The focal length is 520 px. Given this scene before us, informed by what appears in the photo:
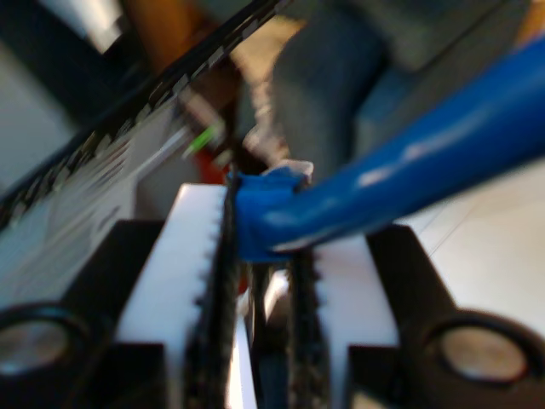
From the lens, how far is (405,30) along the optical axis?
1149 millimetres

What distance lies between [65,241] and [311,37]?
190.9 centimetres

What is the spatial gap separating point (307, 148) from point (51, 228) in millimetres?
1845

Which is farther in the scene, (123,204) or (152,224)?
(123,204)

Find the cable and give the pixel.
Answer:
(409, 170)

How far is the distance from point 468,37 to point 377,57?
0.26 metres

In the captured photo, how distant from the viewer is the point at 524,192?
138.1 centimetres

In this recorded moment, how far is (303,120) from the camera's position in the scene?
3.819 feet

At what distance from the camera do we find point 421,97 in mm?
1293

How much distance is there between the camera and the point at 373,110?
1.22 meters

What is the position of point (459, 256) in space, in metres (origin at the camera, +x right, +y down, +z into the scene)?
(0.448, 0.134, 1.294)

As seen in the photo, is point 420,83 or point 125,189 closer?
point 420,83

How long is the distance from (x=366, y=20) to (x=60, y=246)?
77.95 inches

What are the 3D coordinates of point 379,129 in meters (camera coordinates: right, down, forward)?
(0.236, -0.170, 1.217)

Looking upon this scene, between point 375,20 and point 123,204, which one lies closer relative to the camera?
point 375,20

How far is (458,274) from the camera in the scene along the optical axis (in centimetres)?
126.5

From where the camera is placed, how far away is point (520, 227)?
51.31 inches

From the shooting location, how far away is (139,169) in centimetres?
266.7
